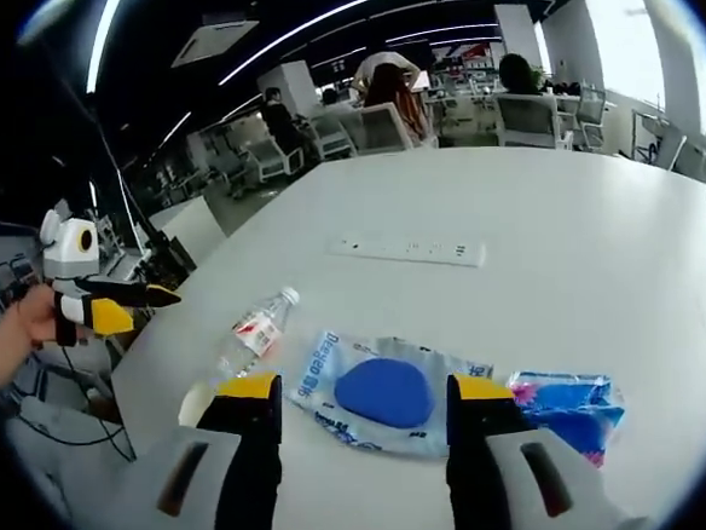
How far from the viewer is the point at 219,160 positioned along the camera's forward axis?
4.460m

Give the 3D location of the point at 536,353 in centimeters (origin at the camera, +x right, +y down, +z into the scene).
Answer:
(20.6, 10.2, 22.0)

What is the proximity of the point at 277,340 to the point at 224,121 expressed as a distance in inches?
221.46

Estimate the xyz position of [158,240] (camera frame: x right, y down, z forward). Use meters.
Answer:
(-0.633, -0.078, 0.650)

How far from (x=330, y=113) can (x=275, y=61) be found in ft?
10.675

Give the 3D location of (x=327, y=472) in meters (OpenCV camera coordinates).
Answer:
(-0.029, 0.215, 0.198)

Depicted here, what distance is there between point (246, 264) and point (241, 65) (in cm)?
525.0

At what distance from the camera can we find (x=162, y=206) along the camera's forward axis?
3914 millimetres

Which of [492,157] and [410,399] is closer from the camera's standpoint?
[410,399]

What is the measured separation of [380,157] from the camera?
92.3cm

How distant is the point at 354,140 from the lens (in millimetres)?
1635

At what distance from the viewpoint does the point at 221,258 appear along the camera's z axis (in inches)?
26.40

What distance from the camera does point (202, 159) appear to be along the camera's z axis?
429.9cm

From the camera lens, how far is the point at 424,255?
0.409 metres

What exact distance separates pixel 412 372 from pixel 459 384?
0.175 metres

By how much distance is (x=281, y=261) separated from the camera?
0.543m

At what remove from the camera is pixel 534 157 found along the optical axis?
22.69 inches

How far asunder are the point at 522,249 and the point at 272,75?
5691mm

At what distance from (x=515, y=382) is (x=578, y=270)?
21.2cm

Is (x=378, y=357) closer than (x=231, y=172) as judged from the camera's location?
Yes

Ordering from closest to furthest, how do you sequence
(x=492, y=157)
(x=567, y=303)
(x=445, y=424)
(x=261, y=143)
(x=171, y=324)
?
(x=445, y=424) < (x=567, y=303) < (x=171, y=324) < (x=492, y=157) < (x=261, y=143)

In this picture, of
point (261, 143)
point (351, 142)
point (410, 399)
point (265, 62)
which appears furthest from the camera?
point (265, 62)

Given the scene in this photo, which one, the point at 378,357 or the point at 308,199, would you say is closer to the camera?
the point at 378,357
